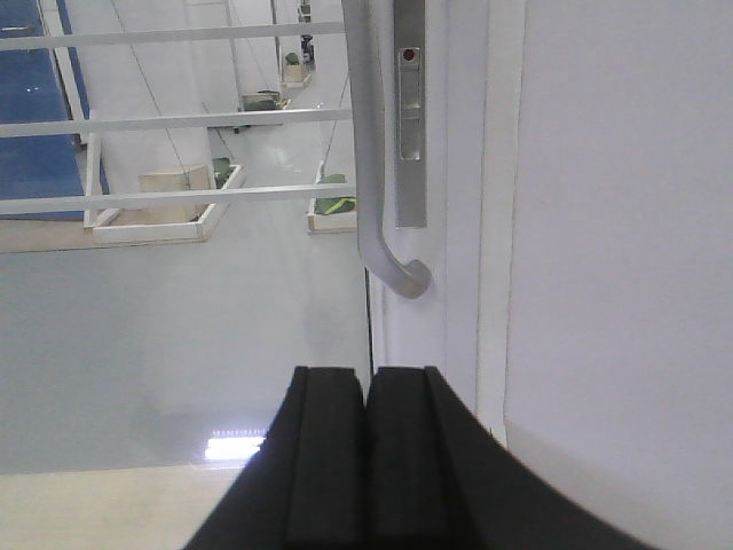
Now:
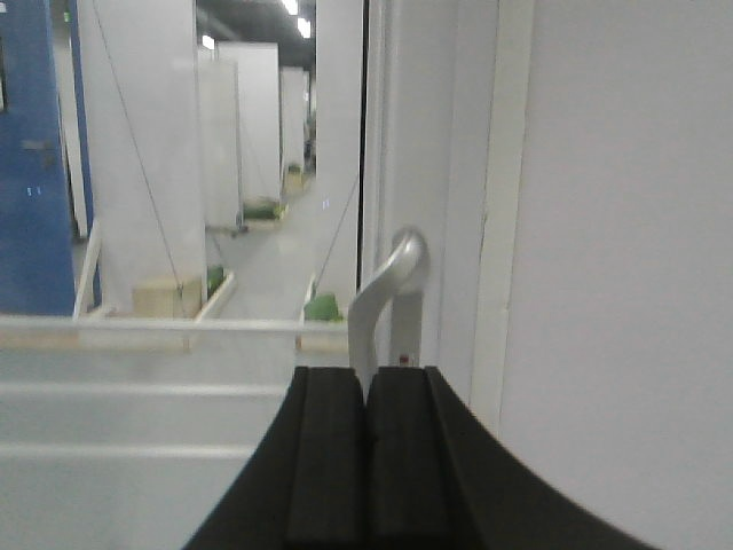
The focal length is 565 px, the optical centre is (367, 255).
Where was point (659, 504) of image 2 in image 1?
[699, 203]
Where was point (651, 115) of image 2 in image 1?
out of view
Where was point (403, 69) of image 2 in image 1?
out of view
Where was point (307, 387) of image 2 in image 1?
on the gripper
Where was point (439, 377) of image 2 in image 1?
on the gripper
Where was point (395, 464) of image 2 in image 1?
on the gripper
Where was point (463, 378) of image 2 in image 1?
[477, 62]
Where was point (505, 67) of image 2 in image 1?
out of view
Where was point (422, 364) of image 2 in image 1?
[428, 47]
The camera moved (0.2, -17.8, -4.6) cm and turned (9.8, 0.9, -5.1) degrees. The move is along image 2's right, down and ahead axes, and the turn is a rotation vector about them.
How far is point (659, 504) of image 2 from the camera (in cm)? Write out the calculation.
Match in image 1: (699, 203)
Lens distortion: small
Corrected for the turn = (699, 203) rotated by (-9.8, -0.9, 5.1) degrees = (687, 329)
Shift in y = 329 − 504 = -175 px
Pixels from centre = 329 − 255 = 74 px
Depth = (focal length × move down − pixels from centre × move ahead) ÷ shift = (565 × (-17.8) − 74 × (-4.6)) ÷ (-175) = (-10057 − (-340.4)) ÷ (-175) = -9716.6 ÷ (-175) = 55.5 cm
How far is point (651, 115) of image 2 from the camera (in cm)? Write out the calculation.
Match in image 1: out of view, so can't triangulate
Depth by eye ≈ 48.3 cm
